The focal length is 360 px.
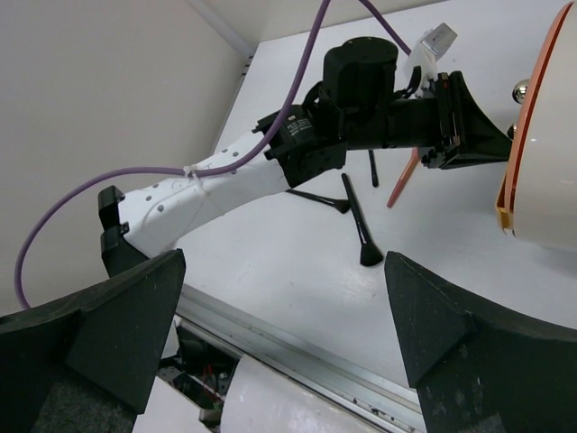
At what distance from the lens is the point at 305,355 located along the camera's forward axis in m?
0.60

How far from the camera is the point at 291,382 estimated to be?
1.921ft

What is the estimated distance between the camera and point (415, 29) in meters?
0.70

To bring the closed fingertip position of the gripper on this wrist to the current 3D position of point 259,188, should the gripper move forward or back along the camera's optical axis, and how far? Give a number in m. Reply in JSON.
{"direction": "forward", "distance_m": 0.229}

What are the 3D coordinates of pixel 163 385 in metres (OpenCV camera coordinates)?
(-0.286, 0.369, 0.755)

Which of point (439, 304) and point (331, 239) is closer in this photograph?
point (439, 304)

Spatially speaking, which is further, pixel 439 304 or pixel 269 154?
pixel 269 154

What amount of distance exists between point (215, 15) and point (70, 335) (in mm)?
1059

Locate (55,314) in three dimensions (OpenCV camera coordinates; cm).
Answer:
(-5.5, 2.3, 7.9)

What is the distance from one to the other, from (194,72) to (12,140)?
448mm

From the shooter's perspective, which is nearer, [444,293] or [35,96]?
[444,293]

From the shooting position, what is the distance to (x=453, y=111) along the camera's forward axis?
0.38m

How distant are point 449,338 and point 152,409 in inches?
33.11

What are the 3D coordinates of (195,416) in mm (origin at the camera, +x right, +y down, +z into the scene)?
(-196, 392, 679)

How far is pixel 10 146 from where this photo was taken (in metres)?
0.67

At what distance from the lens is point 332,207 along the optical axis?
66.7cm

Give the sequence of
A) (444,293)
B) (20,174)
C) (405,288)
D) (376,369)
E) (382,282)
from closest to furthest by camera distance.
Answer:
(444,293), (405,288), (376,369), (382,282), (20,174)

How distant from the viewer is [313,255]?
2.146 feet

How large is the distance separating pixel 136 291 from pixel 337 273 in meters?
0.53

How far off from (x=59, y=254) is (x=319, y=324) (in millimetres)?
583

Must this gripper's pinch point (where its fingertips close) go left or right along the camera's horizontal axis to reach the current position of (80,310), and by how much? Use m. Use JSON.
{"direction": "left", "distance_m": 0.045}

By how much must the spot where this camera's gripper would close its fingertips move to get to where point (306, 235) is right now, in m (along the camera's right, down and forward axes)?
(0.024, 0.023, 0.530)

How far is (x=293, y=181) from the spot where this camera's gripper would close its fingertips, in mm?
239

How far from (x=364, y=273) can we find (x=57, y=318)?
54.0cm

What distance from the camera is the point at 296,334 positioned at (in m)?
0.62

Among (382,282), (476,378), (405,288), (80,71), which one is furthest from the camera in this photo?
(80,71)

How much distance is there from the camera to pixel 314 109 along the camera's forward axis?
378mm
